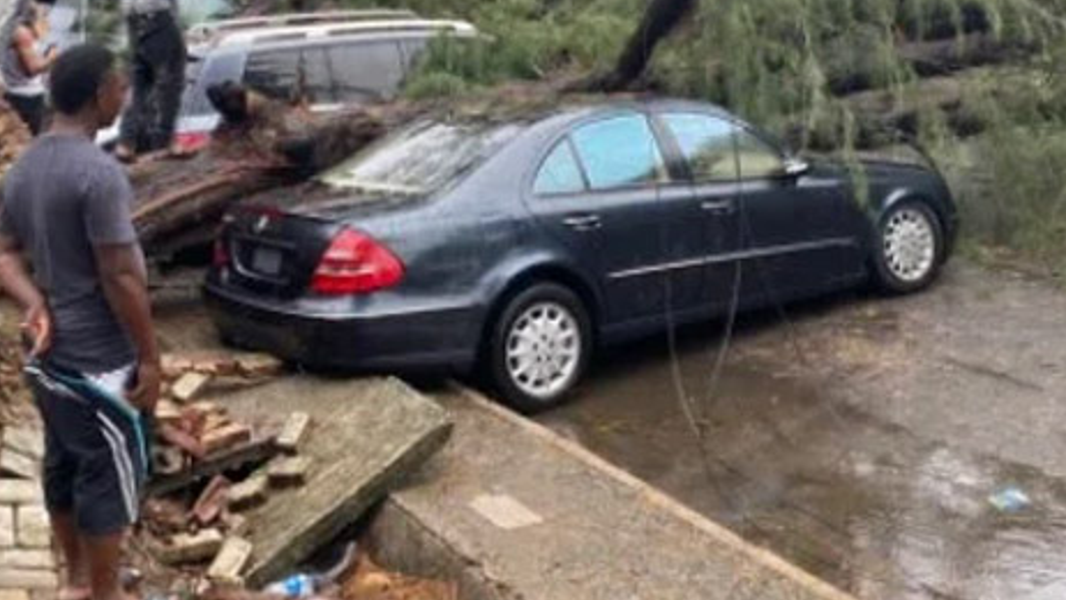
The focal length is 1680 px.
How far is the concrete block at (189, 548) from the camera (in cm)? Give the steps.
Edges: (156, 556), (225, 540)
Physical size ≈ 25.7 cm
Apparent size = sqrt((225 - 156)^2 + (556 - 540)^2) = 71 px
Distance from the camera = focal length * physical size / apparent size = 1680 * 25.7 / 71 = 608.1 cm
